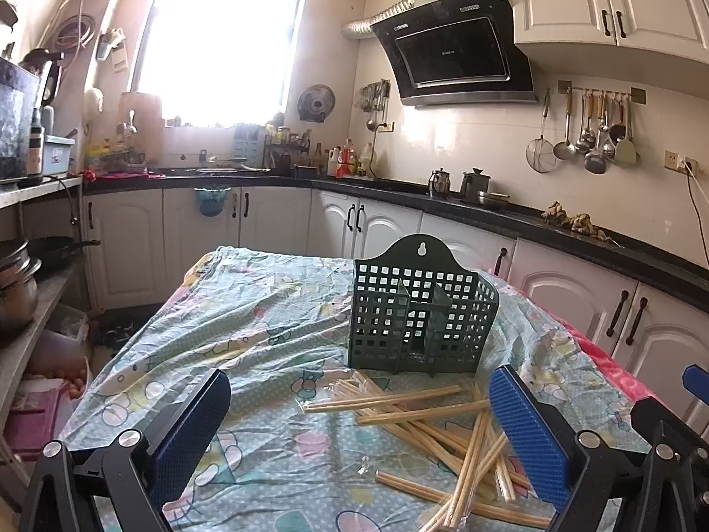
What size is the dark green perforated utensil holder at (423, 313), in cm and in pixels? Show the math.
Real span ~ 17.5 cm
Edge pixels: (420, 371), (430, 235)
Apparent span = sqrt((430 - 420)**2 + (371 - 235)**2) = 136 px
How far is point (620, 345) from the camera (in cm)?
60.1
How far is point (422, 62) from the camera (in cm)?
142.0
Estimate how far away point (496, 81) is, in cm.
117.5
